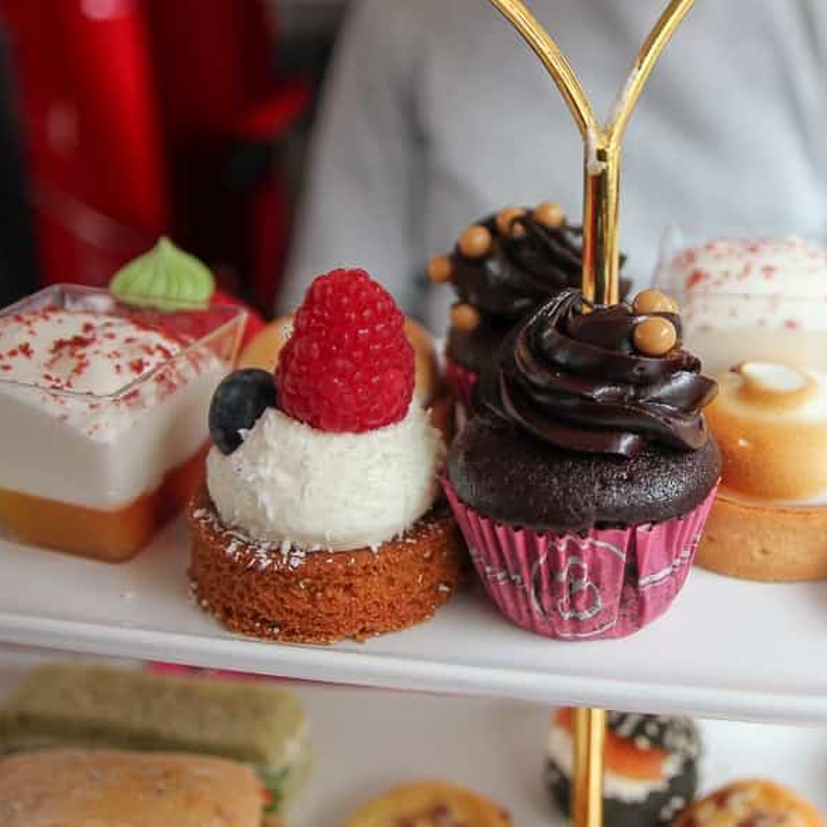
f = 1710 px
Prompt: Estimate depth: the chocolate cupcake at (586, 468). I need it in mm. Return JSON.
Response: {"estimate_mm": 290}

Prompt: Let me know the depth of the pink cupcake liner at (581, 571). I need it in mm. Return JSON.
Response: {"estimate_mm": 288}

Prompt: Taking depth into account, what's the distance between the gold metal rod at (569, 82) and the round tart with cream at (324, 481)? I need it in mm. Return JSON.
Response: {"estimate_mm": 81}

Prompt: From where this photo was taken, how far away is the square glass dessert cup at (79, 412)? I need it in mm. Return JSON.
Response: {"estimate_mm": 307}

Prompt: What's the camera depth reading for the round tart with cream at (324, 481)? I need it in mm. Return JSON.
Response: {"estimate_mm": 298}

